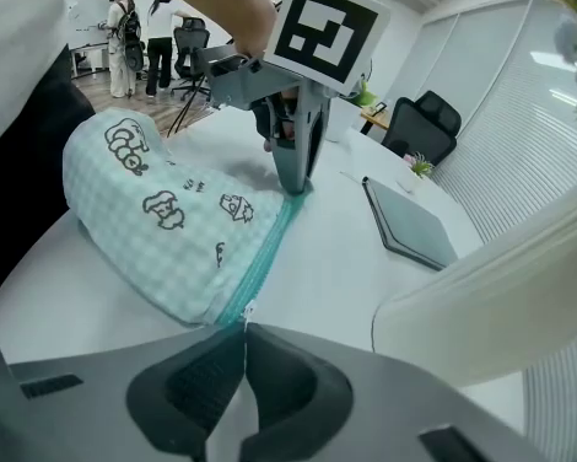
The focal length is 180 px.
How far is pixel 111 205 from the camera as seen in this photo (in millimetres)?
70

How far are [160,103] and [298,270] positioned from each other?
272.5 cm

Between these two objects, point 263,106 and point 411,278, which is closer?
point 263,106

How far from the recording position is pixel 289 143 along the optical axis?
6.90 inches

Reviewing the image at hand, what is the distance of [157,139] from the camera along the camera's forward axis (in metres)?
0.118

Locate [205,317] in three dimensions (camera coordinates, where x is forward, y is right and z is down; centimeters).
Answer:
(10.2, -5.1, 5.5)

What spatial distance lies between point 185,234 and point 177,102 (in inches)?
109.66

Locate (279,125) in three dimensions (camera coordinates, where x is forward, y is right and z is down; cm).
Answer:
(17.2, -0.6, -10.5)

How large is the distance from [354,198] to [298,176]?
12.2cm

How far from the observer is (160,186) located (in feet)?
0.273

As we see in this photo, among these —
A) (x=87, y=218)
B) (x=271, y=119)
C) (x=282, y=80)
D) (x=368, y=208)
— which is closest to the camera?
(x=87, y=218)

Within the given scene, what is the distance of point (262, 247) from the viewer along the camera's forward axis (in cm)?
13.6

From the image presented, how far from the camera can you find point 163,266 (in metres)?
0.088

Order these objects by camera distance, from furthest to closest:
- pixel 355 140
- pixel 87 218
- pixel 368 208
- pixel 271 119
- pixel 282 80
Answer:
pixel 355 140
pixel 368 208
pixel 271 119
pixel 282 80
pixel 87 218

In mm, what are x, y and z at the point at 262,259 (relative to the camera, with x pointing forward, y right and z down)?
(133, -19, 21)

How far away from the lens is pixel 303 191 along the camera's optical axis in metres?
0.223

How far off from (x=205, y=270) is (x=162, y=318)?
0.153 feet

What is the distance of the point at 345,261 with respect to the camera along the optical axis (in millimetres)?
195

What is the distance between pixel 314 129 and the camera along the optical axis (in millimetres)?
201

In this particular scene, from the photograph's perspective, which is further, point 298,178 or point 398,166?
point 398,166

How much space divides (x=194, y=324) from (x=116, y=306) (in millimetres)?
56

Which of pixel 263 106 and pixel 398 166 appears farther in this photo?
pixel 398 166

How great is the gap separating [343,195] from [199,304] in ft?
0.793
